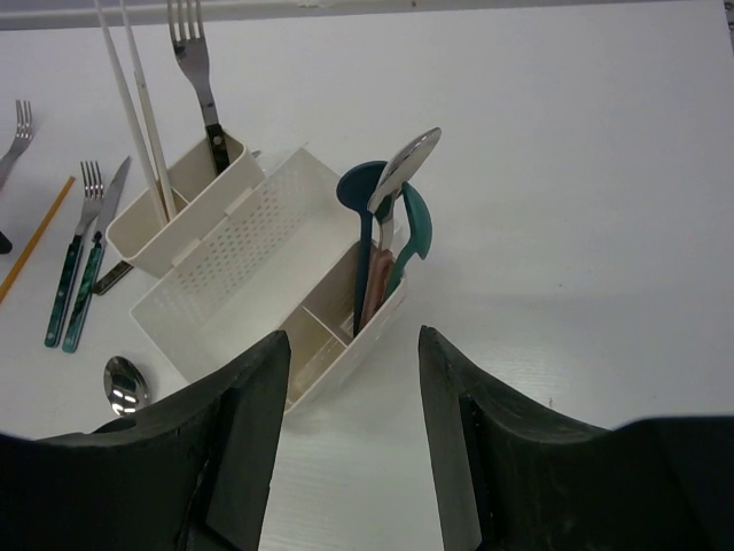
**Question:** Along the direction of approach, how far does the teal spoon at pixel (419, 217) lie ahead of the tips?
**Answer:** 3.6in

**Question:** Does the teal spoon at pixel (419, 217) lie on the left-hand or right-hand side of the gripper?
**Answer:** right

